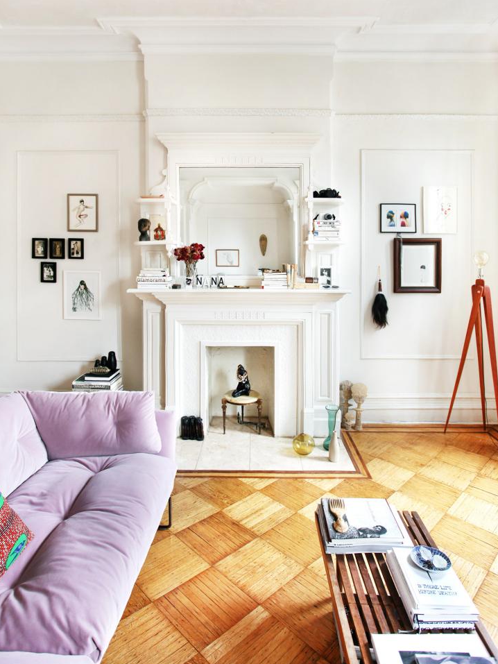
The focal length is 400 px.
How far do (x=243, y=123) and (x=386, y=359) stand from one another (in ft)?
7.75

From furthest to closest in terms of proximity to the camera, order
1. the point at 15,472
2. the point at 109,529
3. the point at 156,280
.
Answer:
1. the point at 156,280
2. the point at 15,472
3. the point at 109,529

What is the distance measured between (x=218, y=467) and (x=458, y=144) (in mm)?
3317

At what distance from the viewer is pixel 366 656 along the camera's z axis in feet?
3.33

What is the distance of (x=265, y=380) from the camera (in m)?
3.57

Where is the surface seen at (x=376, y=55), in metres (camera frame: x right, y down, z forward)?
(1.07, -2.32, 3.31)

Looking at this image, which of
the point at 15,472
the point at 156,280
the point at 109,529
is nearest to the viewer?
the point at 109,529

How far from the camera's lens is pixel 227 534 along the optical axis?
210 centimetres

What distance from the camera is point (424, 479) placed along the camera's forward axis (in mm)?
2686

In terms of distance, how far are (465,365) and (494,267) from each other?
891mm

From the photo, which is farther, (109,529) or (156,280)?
(156,280)

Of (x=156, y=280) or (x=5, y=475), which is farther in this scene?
(x=156, y=280)

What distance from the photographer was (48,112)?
3.29 m

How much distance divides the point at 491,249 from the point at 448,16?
186 cm

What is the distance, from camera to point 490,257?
352 centimetres

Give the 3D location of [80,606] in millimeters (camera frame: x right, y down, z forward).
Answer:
(-453, 737, 1089)

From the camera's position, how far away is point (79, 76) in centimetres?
327

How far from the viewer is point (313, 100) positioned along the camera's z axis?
3243 mm

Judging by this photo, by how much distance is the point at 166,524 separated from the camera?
2.14 metres

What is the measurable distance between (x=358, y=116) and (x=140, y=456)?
318cm

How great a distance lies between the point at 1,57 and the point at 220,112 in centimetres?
191

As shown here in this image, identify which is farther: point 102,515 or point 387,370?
point 387,370

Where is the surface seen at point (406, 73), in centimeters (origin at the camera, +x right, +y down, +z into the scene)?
(134, -219, 336)
